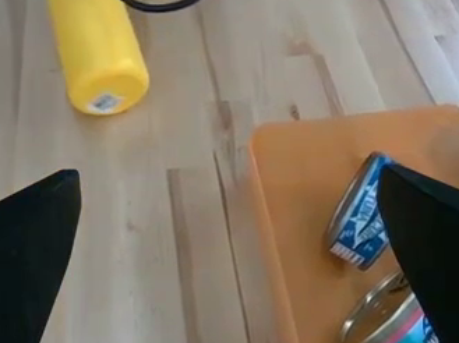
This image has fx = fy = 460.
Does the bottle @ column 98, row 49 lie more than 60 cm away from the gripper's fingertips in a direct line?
Nope.
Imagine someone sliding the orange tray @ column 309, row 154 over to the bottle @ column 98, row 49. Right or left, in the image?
Left.
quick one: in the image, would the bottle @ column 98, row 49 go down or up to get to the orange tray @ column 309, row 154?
Down.
